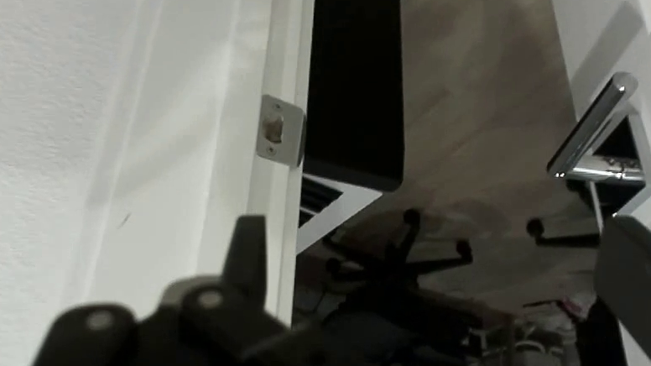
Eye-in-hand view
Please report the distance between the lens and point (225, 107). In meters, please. 0.45
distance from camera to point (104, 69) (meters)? 0.57
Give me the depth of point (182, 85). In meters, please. 0.45
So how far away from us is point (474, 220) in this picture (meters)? 3.10
